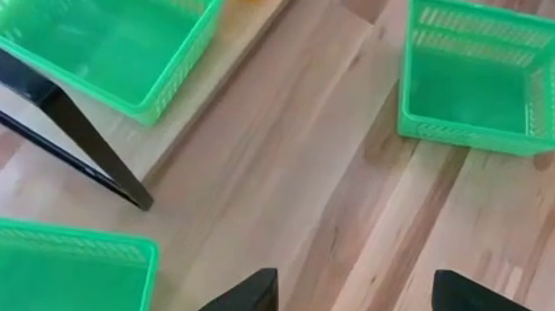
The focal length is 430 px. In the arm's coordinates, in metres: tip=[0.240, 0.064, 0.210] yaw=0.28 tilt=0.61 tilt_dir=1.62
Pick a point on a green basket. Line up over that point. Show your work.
Green basket: pixel (20, 291)
Spot straight below the gripper: (300, 309)
Offset right in the image ~ -0.194 m
Offset up in the image ~ 0.013 m
Image right, in the arm's axes = (cos(yaw), sin(yaw)) = (cos(0.28), sin(0.28)) = (0.961, 0.276)
Image up, in the arm's axes = (-sin(yaw), cos(yaw)) = (-0.276, 0.961)
Move = offset right * image right + offset up * image up = -0.194 * (0.961, 0.276) + 0.013 * (-0.276, 0.961) = (-0.190, -0.041) m
Target = tip + move = (0.240, 0.064) + (-0.190, -0.041) = (0.050, 0.023) m
Length of the move = sqrt((-0.190)**2 + (-0.041)**2) = 0.194 m
Lined up already (within 0.02 m)? 0.194 >= 0.02, so no
